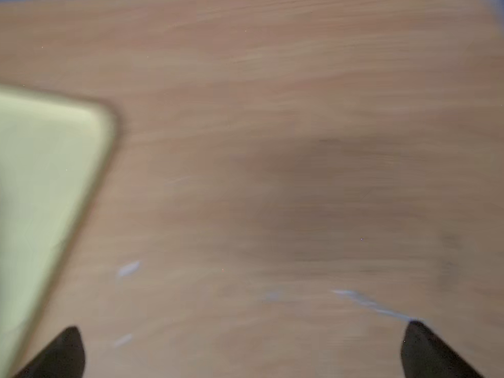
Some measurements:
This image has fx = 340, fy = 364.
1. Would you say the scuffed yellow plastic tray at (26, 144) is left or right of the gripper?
left
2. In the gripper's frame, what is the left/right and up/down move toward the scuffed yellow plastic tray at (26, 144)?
left 19.6 centimetres, down 5.2 centimetres
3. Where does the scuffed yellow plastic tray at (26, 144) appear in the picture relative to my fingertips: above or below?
above
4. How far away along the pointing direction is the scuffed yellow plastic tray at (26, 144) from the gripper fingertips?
about 22.1 centimetres
